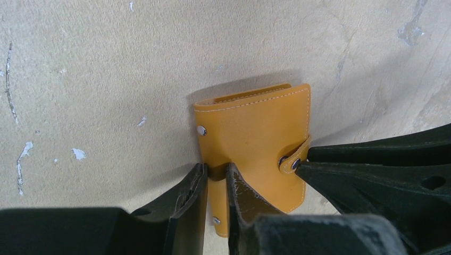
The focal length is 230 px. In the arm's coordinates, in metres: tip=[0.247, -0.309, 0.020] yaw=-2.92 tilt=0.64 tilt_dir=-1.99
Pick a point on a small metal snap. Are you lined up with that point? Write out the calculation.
Small metal snap: at (201, 129)
Going straight down, the gripper lands at: (217, 168)
Offset right in the image ≈ -0.008 m
Offset up in the image ≈ 0.026 m
Image right, in the arm's axes = (cos(yaw), sin(yaw)) = (cos(-2.92), sin(-2.92)) = (-0.976, -0.220)
Image up, in the arm's axes = (-sin(yaw), cos(yaw)) = (0.220, -0.976)
Move = offset right * image right + offset up * image up = -0.008 * (-0.976, -0.220) + 0.026 * (0.220, -0.976) = (0.014, -0.024) m
Goal = tip + move = (0.247, -0.309) + (0.014, -0.024) = (0.261, -0.333) m
Length of the move = sqrt(0.014^2 + (-0.024)^2) = 0.028 m
Lined up (within 0.02 m)? 0.028 >= 0.02, so no
